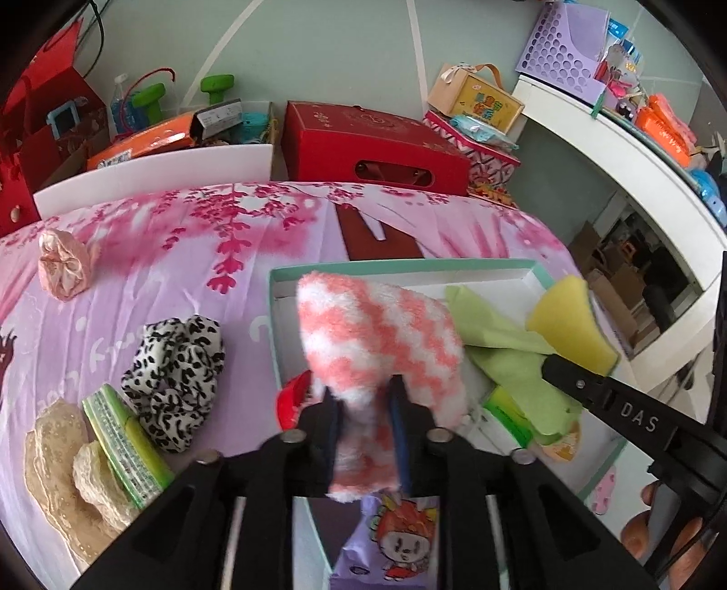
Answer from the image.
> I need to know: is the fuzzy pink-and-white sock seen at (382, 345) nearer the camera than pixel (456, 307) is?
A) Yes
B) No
A
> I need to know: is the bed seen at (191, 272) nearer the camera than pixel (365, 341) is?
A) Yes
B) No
B
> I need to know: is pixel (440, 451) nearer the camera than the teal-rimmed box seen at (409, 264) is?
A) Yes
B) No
A
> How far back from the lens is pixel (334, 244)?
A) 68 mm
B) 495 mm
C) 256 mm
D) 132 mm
C
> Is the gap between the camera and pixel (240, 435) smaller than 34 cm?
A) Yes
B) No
A
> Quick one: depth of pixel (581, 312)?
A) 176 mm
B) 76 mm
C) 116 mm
A
